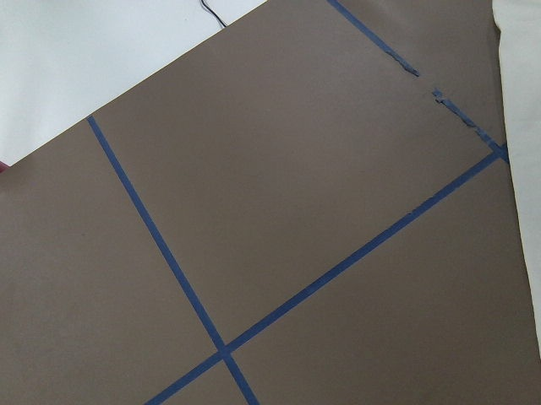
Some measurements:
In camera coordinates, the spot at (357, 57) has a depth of 55.0 cm.
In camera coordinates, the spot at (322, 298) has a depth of 44.4 cm.
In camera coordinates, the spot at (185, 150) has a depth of 54.1 cm.
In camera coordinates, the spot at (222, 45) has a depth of 59.6 cm.
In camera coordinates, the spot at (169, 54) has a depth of 74.0 cm.
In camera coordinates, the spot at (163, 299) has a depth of 47.2 cm.
